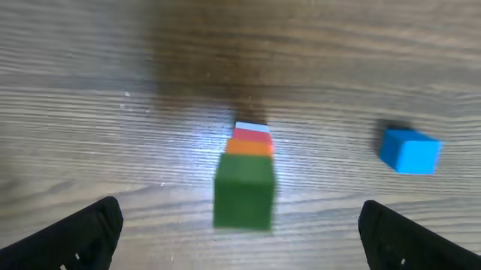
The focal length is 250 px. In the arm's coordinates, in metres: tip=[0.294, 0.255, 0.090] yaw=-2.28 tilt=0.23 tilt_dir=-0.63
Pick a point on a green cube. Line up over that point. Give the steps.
Green cube: pixel (242, 190)
Going straight down, the gripper lands at: (240, 203)
Error right in the picture ≈ 0.000 m
Error up in the picture ≈ 0.006 m
Picture right, in the arm's axes = (cos(yaw), sin(yaw)) = (cos(-2.28), sin(-2.28)) = (-0.651, -0.759)
Picture up, in the arm's axes = (-sin(yaw), cos(yaw)) = (0.759, -0.651)
Move = error right × picture right + error up × picture up = 0.000 × (-0.651, -0.759) + 0.006 × (0.759, -0.651) = (0.005, -0.004) m
New position = tip + move = (0.294, 0.255) + (0.005, -0.004) = (0.299, 0.251) m
Distance to move = √(0.005² + (-0.004)²) = 0.006 m
Lined up before the move (within 0.02 m)? 0.006 < 0.02, so yes
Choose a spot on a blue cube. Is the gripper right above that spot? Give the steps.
Blue cube: pixel (409, 151)
Going straight down, the gripper lands at: (240, 203)
Error right in the picture ≈ 0.118 m
Error up in the picture ≈ 0.002 m
Picture right, in the arm's axes = (cos(yaw), sin(yaw)) = (cos(-2.28), sin(-2.28)) = (-0.651, -0.759)
Picture up, in the arm's axes = (-sin(yaw), cos(yaw)) = (0.759, -0.651)
Move = error right × picture right + error up × picture up = 0.118 × (-0.651, -0.759) + 0.002 × (0.759, -0.651) = (-0.075, -0.091) m
New position = tip + move = (0.294, 0.255) + (-0.075, -0.091) = (0.219, 0.164) m
Distance to move = √((-0.075)² + (-0.091)²) = 0.118 m
Lined up (within 0.02 m)? 0.118 ≥ 0.02, so no
